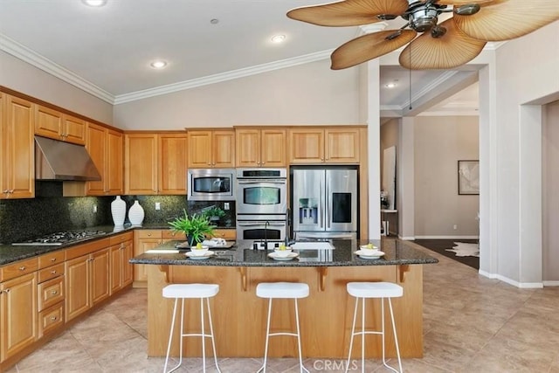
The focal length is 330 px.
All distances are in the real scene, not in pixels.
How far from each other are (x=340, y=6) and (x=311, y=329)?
2.41 meters

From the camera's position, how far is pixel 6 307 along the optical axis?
2537 millimetres

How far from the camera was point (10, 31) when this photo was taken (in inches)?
122

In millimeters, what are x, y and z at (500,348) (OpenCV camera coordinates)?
(1959, 1437, 2920)

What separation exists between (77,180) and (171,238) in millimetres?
1450

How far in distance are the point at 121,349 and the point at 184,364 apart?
0.68 m

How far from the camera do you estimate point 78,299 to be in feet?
11.3

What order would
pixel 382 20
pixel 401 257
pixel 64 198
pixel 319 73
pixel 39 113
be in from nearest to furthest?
pixel 382 20 < pixel 401 257 < pixel 39 113 < pixel 64 198 < pixel 319 73

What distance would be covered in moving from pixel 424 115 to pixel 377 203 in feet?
17.9

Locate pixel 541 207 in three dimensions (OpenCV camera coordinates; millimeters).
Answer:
(3749, 299, 4715)

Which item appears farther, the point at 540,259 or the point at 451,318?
the point at 540,259

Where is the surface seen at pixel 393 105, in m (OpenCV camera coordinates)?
(2.95, -2.10, 8.54)

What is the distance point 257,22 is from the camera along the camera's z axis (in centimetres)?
392

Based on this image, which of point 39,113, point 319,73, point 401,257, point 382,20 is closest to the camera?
point 382,20

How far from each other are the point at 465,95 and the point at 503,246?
4356mm

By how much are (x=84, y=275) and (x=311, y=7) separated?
3.44m

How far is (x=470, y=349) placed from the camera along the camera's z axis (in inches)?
114

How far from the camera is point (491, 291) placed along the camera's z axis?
4.46m

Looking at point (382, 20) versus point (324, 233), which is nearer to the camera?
point (382, 20)

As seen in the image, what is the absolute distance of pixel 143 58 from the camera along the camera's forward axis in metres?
4.22

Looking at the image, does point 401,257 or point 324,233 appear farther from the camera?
point 324,233

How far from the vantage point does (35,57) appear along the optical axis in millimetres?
3613

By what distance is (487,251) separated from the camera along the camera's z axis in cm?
513
